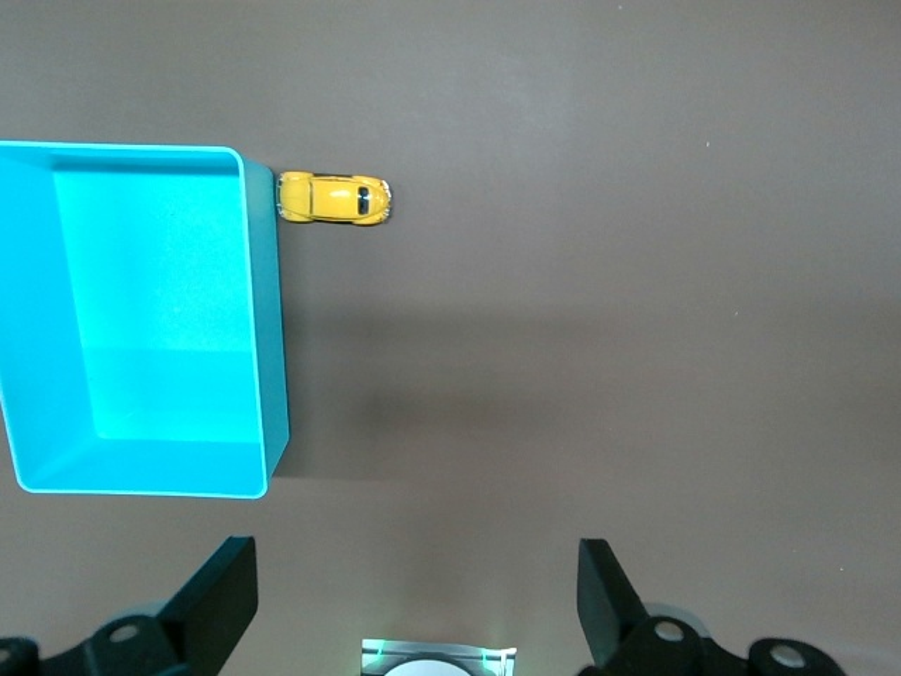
The scene depth at the bin at [269, 323] is 0.532 m.
The scene depth at the car at [334, 197] is 0.518 m.
The car at [334, 197] is positioned to the gripper's left.
Seen from the hand camera, aiming at the bin at [269, 323] calls for a shift up.
